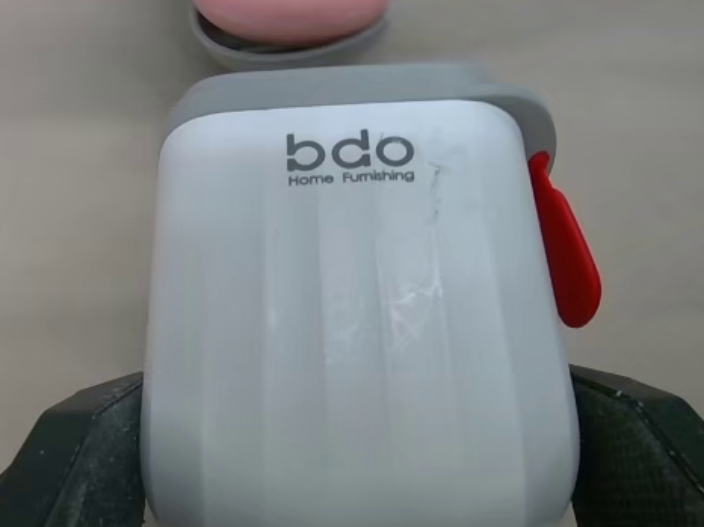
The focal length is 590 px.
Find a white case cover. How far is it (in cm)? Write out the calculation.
Pixel: (352, 332)
Edges: (147, 343), (562, 343)
Apparent span = 562 - 147 = 415 px
Physical span: about 5.7 cm
Depth = focal length * physical span / apparent span = 590 * 5.7 / 415 = 8.1 cm
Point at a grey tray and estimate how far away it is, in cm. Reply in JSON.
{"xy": [293, 53], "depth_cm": 16.7}
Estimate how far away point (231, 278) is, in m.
0.081
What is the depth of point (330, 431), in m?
0.072
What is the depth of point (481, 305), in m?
0.079
